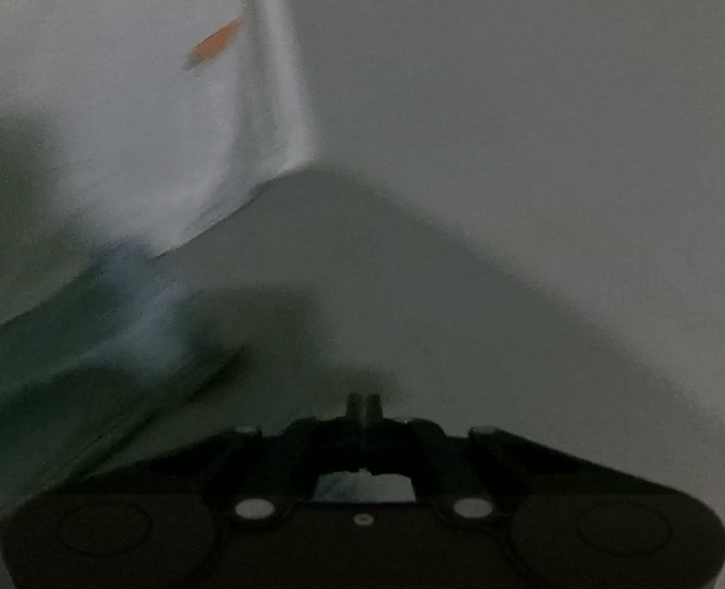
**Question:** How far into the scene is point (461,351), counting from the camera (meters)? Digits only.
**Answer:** 0.283

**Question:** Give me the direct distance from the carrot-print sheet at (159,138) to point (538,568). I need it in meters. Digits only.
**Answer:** 0.452

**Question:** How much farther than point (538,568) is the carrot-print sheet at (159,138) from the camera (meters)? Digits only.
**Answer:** 0.307

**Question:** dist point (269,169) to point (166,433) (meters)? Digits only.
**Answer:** 0.342

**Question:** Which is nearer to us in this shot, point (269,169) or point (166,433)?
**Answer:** point (166,433)

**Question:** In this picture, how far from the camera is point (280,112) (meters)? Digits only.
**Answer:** 0.425

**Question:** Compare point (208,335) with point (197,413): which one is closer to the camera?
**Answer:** point (197,413)

